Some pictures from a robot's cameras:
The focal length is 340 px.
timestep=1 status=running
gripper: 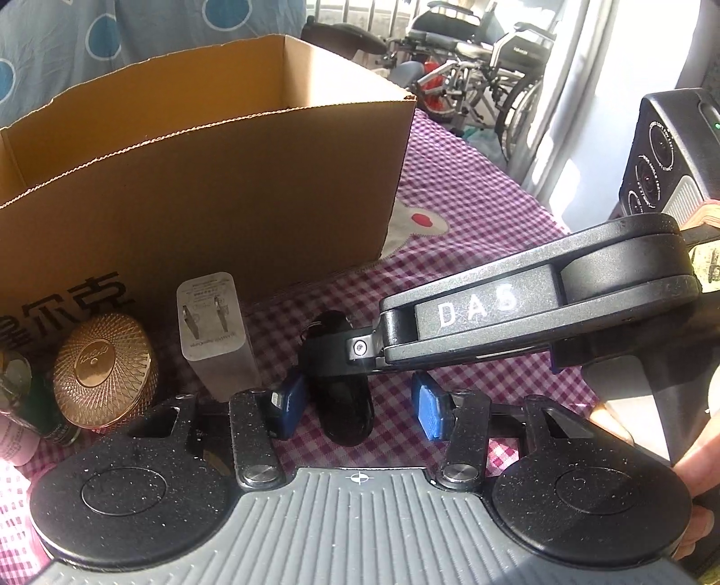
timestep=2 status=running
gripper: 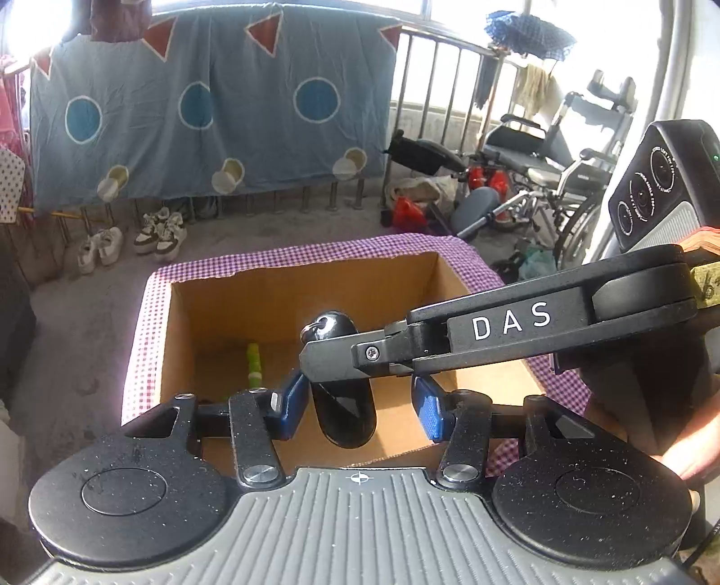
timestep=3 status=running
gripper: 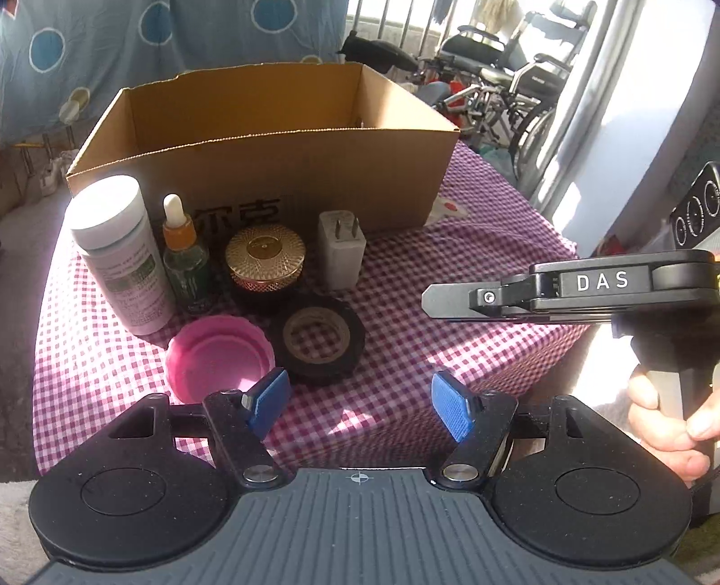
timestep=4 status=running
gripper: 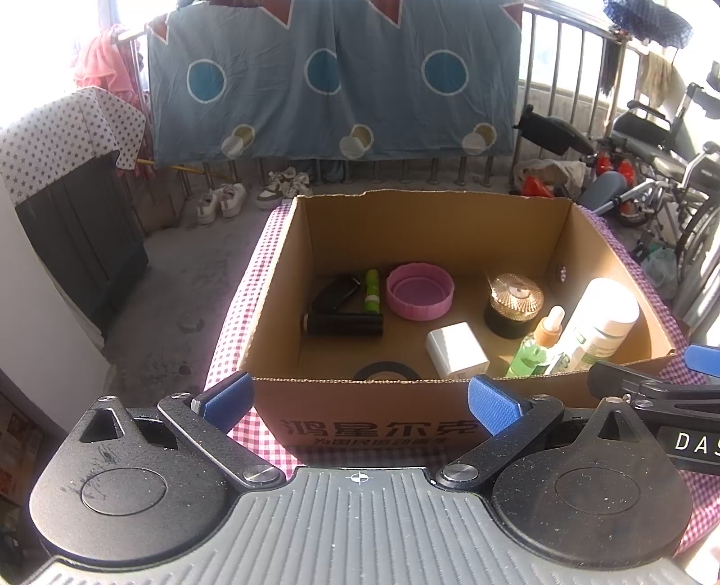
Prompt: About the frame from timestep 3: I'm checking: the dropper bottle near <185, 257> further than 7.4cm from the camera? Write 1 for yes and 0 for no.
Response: 1

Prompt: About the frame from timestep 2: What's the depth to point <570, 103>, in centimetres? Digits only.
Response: 121.1

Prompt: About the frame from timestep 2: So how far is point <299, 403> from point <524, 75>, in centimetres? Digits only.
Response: 204.9

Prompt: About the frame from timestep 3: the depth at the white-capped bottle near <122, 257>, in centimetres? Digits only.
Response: 14.8

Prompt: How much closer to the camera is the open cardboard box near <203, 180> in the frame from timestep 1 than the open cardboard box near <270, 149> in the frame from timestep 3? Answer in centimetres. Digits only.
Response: 7.9

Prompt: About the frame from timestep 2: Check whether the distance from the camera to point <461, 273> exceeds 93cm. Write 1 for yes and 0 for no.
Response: 0

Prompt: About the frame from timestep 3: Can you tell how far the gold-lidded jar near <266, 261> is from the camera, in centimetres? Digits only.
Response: 20.8

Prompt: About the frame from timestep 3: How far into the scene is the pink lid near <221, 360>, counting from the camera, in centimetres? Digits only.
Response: 19.8

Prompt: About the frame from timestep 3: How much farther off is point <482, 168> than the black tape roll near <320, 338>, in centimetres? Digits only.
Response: 21.8

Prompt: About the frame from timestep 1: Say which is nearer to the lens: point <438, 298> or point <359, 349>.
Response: point <438, 298>

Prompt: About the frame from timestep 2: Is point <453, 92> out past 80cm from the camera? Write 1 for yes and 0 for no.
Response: 1

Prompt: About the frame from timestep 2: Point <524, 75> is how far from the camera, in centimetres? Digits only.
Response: 142.4

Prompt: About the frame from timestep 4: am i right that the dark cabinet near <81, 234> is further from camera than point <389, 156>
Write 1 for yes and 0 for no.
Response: 0

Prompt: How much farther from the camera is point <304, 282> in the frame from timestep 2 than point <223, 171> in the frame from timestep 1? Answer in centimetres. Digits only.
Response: 23.2

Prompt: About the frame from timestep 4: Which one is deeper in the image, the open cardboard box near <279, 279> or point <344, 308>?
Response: point <344, 308>

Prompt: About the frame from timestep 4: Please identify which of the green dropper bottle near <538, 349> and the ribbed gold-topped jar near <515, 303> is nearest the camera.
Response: green dropper bottle

